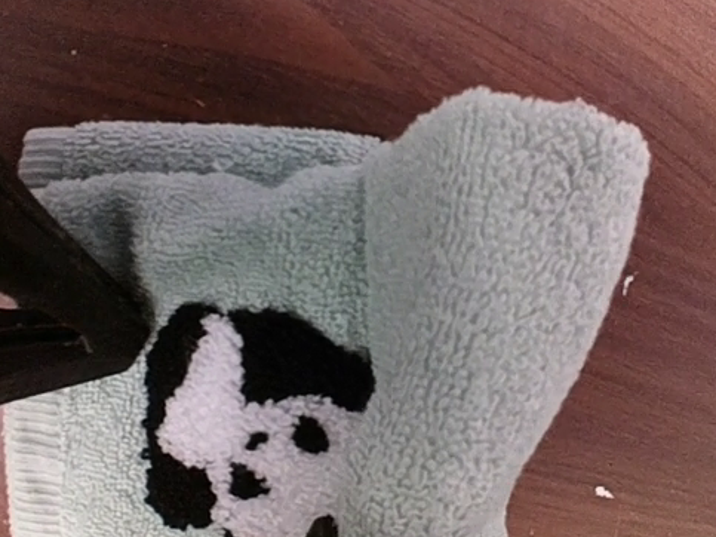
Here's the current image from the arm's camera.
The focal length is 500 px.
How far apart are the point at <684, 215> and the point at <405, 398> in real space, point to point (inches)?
5.0 in
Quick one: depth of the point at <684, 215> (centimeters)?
Approximately 14.2 cm.
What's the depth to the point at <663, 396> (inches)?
It's 5.6 in away.
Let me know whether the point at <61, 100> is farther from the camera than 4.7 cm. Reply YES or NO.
YES.
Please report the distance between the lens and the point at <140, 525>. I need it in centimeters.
Looks like 10.8 cm.
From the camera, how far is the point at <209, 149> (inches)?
Roughly 4.5 in.
